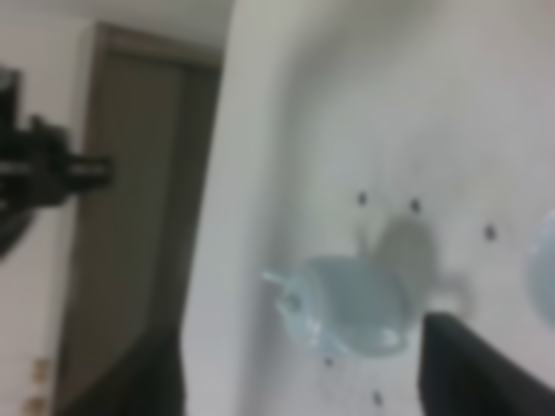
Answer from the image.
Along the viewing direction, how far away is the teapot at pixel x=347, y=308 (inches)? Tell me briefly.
13.6 in, roughly.
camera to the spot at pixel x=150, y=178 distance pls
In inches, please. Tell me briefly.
Approximately 57.3 in.
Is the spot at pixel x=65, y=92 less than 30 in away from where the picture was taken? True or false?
false
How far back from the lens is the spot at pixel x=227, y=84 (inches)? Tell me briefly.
Close to 31.9 in.
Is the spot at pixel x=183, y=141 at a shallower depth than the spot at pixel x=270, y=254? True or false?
false
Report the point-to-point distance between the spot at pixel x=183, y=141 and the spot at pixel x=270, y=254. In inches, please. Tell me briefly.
Roughly 37.1 in.
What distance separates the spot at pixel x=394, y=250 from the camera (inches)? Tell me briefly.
It's roughly 15.5 in from the lens.
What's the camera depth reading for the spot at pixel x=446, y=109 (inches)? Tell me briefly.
Estimated at 14.1 in.
